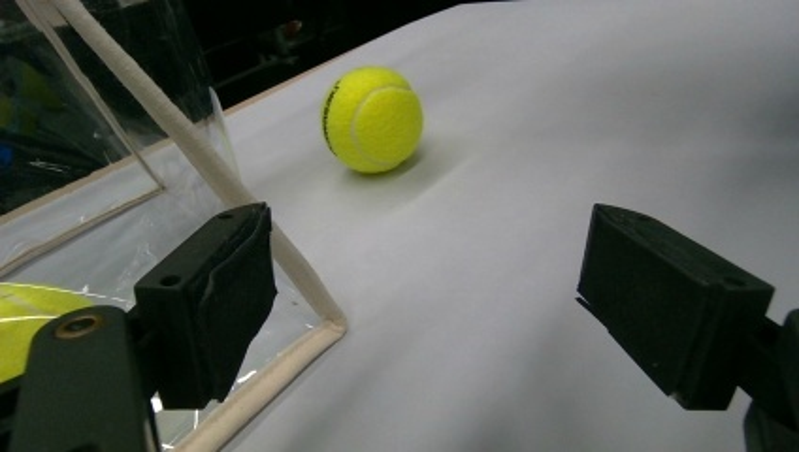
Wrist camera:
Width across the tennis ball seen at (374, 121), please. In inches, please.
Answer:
2.4 in.
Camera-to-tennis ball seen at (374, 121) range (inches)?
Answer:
9.5 in.
